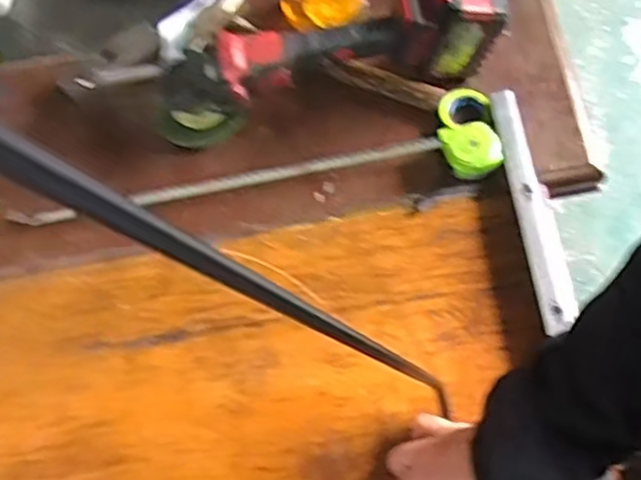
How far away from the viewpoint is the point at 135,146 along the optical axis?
0.84 m

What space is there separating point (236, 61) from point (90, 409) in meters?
0.37

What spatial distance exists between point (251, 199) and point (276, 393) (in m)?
0.21

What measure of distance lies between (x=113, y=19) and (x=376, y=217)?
0.46m

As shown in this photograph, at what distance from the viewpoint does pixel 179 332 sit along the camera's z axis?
74.2cm

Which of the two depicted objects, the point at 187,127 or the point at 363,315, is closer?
the point at 363,315

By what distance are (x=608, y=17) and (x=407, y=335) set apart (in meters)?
1.35

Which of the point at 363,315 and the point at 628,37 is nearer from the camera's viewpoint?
the point at 363,315

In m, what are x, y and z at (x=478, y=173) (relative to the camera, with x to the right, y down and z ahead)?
(0.167, -0.070, 0.713)

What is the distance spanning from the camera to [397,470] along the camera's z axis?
62.8 centimetres

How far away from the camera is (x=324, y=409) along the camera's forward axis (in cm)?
68.7

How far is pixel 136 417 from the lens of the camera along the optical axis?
720 mm

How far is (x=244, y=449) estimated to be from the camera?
689 millimetres

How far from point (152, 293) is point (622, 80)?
1.32m

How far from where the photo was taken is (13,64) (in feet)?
3.04

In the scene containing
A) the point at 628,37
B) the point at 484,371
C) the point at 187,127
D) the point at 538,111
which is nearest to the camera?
the point at 484,371

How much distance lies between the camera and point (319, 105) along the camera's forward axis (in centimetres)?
80.1

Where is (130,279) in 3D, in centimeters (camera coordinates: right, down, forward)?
(-19.0, 3.9, 77.3)

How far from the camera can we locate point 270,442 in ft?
2.25

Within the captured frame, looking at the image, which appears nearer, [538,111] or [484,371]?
[484,371]

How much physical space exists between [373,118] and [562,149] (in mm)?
217

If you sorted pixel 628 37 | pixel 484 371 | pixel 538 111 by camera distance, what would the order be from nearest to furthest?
pixel 484 371, pixel 538 111, pixel 628 37

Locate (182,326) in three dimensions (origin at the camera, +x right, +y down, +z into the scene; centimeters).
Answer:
(-13.2, 8.5, 74.2)
